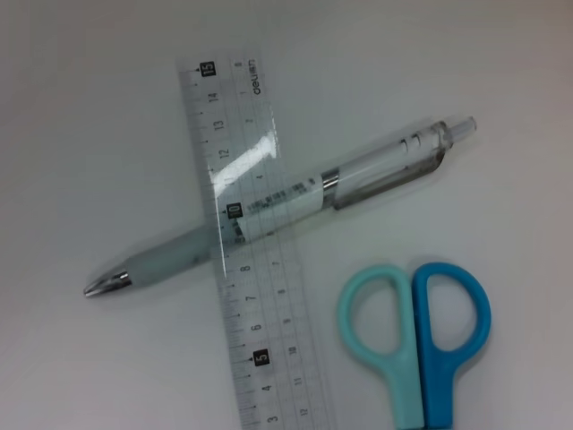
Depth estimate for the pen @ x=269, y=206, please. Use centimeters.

19.0 centimeters

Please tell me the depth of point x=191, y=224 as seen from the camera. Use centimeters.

19.0 centimeters

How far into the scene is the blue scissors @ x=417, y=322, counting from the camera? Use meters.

0.182 meters

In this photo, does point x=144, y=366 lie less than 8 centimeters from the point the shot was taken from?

no

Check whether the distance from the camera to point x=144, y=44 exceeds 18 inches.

no

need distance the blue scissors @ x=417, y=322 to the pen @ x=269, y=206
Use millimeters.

64 millimeters

